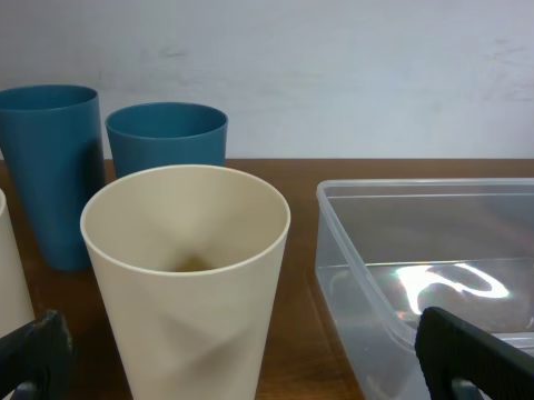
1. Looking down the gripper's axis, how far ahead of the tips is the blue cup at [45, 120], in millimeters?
Roughly 207 mm.
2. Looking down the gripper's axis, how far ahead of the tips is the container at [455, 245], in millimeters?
Roughly 256 mm.
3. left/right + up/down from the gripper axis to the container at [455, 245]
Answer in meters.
Right by 0.22 m / down by 0.14 m.
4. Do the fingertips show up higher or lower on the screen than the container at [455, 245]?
Lower.
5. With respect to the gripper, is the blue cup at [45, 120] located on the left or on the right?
Left.
